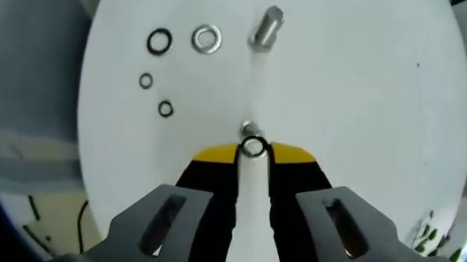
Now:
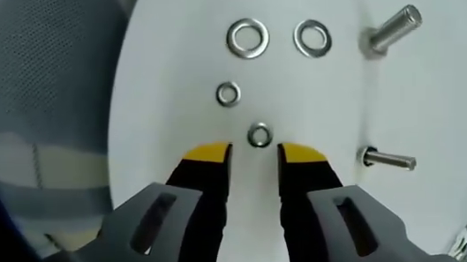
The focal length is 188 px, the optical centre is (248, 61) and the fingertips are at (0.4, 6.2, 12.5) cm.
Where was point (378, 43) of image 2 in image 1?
[262, 39]
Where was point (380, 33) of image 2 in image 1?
[259, 31]
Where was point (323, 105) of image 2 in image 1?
[211, 88]
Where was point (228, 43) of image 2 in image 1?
[148, 46]
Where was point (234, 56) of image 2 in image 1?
[151, 55]
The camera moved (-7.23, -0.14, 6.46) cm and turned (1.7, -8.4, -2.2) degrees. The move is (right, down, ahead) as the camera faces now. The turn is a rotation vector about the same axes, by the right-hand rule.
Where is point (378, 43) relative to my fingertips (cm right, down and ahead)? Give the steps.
In image 1: (262, 39)
Lens distortion: too large to triangulate
Depth by eye ≈ 13.7 cm
Right of the camera ≈ 11.5 cm
Down from the camera ≈ -1.6 cm
From the fingertips = (right, down, depth) − fingertips = (11.5, -1.6, 13.7) − (0.4, 6.2, 12.5) = (11.1, -7.8, 1.2) cm
If I closed now, would that point be between the fingertips? no
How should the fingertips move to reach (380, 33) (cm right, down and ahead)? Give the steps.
In image 1: (259, 31)
Lens distortion: too large to triangulate
Depth by eye ≈ 13.1 cm
Right of the camera ≈ 11.4 cm
Down from the camera ≈ -2.4 cm
From the fingertips = (right, down, depth) − fingertips = (11.4, -2.4, 13.1) − (0.4, 6.2, 12.5) = (11.0, -8.6, 0.6) cm
If I closed now, would that point be between the fingertips? no
